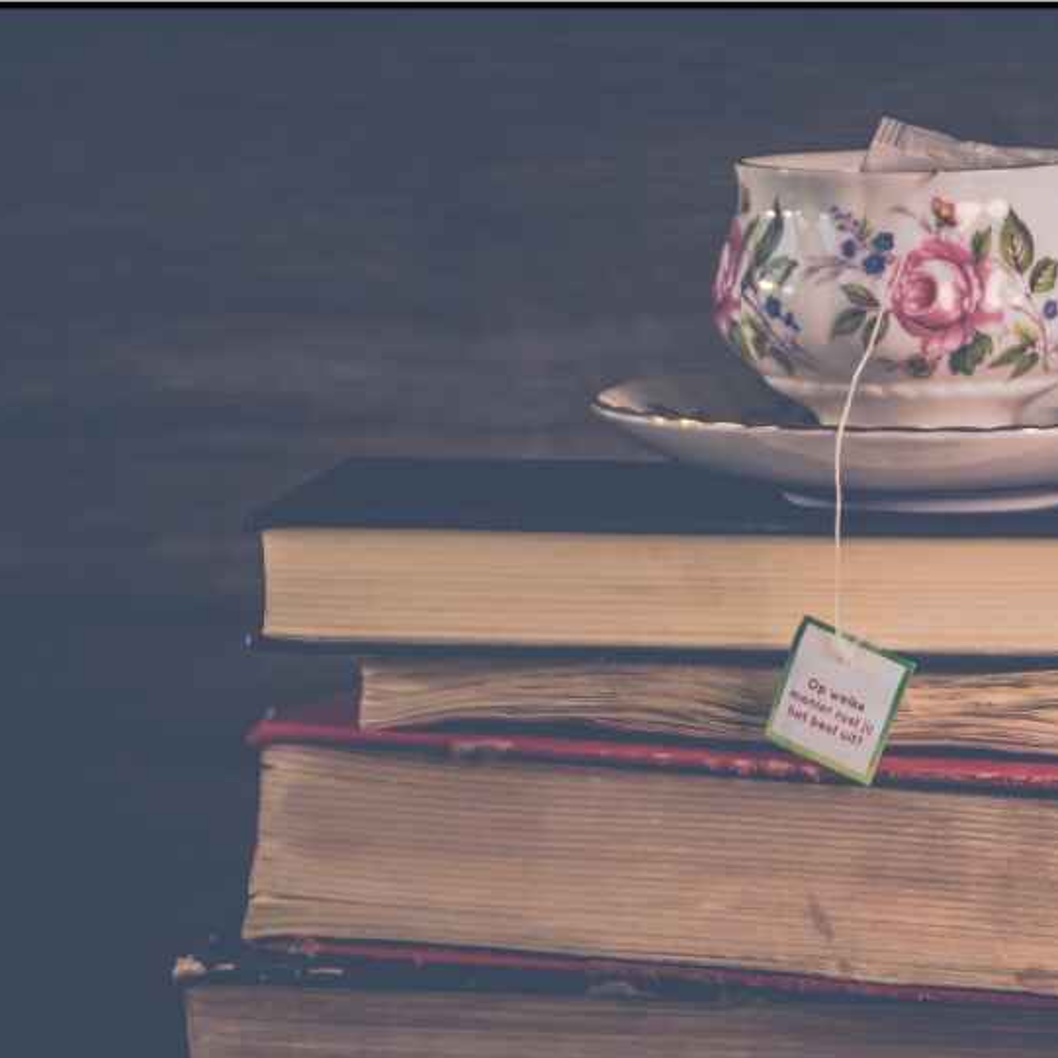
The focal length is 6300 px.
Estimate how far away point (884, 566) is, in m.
1.291
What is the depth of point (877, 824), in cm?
128.2
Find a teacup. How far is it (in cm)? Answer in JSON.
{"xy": [939, 278], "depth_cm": 130.1}
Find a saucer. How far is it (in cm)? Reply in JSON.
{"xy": [939, 456], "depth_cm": 129.0}
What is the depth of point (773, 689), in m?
1.297
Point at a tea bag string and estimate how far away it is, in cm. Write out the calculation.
Location: (837, 444)
Opposite edges: (837, 654), (888, 278)
Span in the image = sqrt((888 - 837)**2 + (654 - 278)**2) = 379 px
True span ~ 7.8 cm
Depth = focal length * true span / span in the image = 6300 * 7.8 / 379 = 129.7 cm
